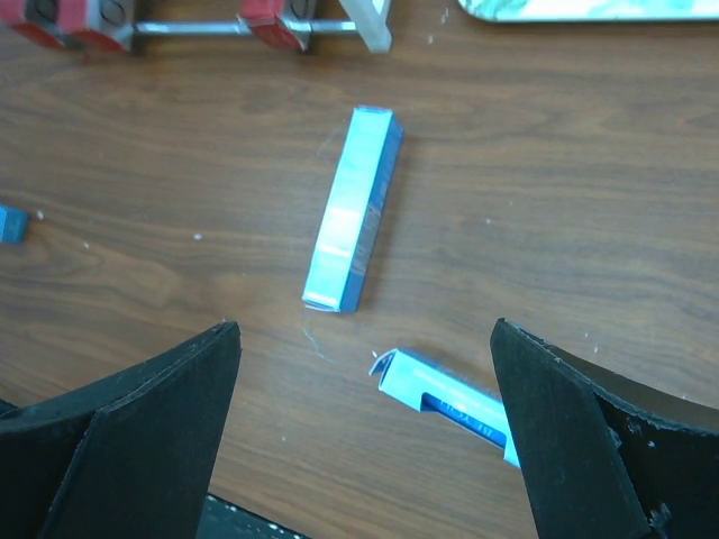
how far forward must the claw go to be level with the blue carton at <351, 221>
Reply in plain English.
The blue carton at <351, 221> is 0.17 meters ahead.
